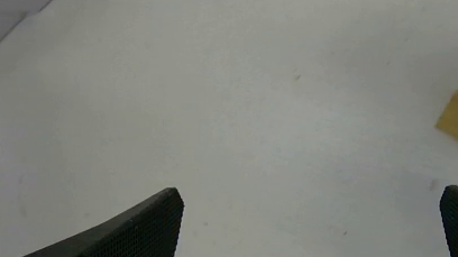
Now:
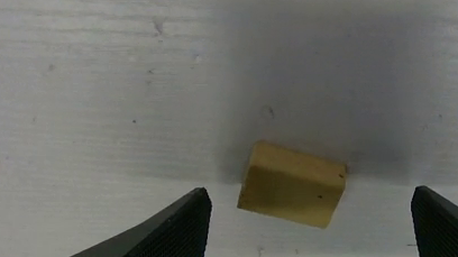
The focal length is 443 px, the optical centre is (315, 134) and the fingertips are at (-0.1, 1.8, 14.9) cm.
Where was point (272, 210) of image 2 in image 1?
[457, 135]
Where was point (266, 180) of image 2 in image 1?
[457, 112]
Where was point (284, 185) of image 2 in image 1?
out of view
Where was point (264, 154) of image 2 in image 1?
out of view
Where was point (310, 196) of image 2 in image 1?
out of view
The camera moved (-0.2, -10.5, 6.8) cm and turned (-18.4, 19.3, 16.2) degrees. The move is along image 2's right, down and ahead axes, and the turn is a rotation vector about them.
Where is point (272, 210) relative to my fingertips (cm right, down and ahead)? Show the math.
Same point in image 1: (457, 135)
Lens distortion: small
Corrected for the turn = (457, 135) rotated by (18.4, -19.3, -16.2) degrees = (282, -28)
Disparity in y = -28 − 210 = -238 px
Pixels from centre = -28 − 134 = -162 px
Depth = (focal length × move down − pixels from centre × move ahead) / disparity = (443 × (-10.5) − (-162) × 6.8) / (-238) = (-4651.5 − (-1101.6)) / (-238) = -3549.9 / (-238) = 14.9 cm
Right of the camera = (x − centre x) × depth / focal length = (272 − 315) × 14.9 / 443 = -1.4 cm
Down from the camera = (y − centre y) × depth / focal length = (210 − 134) × 14.9 / 443 = 2.6 cm
From the fingertips = (right, down, depth) − fingertips = (-1.4, 2.6, 14.9) − (-0.1, 1.8, 14.9) = (-1.3, 0.8, 0.0) cm
Would the fingertips close on that exact spot? yes
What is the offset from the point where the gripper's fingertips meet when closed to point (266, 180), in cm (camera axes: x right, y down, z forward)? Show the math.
Same point in image 1: (457, 112)
Lens distortion: small
Corrected for the turn = (457, 112) rotated by (18.4, -19.3, -16.2) degrees = (276, -53)
Disparity in y = -53 − 180 = -233 px
Pixels from centre = -53 − 134 = -187 px
Depth = (focal length × move down − pixels from centre × move ahead) / disparity = (443 × (-10.5) − (-187) × 6.8) / (-233) = (-4651.5 − (-1271.6)) / (-233) = -3379.9 / (-233) = 14.5 cm
Right of the camera = (x − centre x) × depth / focal length = (266 − 315) × 14.5 / 443 = -1.6 cm
Down from the camera = (y − centre y) × depth / focal length = (180 − 134) × 14.5 / 443 = 1.5 cm
From the fingertips = (right, down, depth) − fingertips = (-1.6, 1.5, 14.5) − (-0.1, 1.8, 14.9) = (-1.5, -0.3, -0.4) cm
Would the fingertips close on that exact spot? yes
